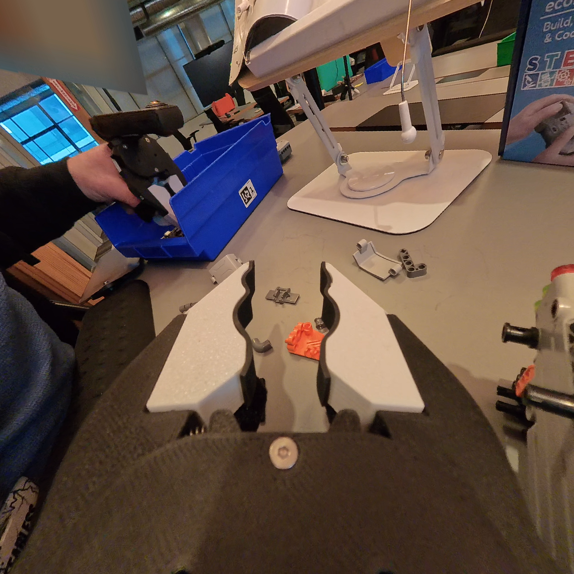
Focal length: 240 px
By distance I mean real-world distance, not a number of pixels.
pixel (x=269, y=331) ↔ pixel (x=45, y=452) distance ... 0.208 m.
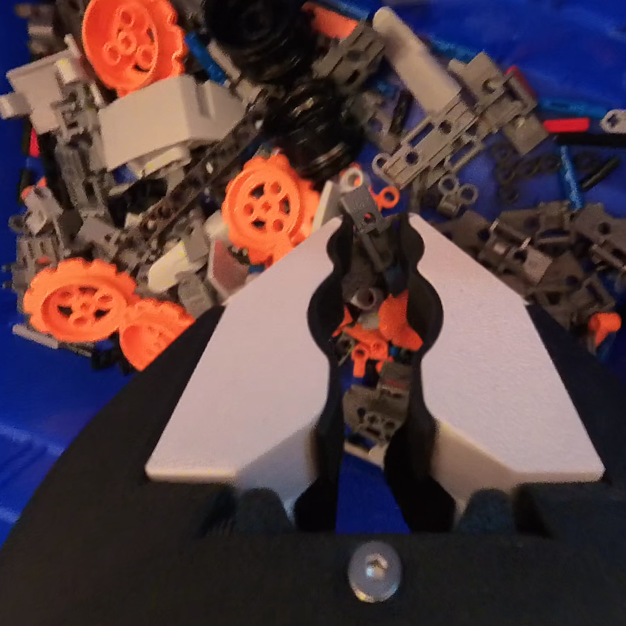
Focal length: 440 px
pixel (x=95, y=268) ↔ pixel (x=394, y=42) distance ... 0.146 m.
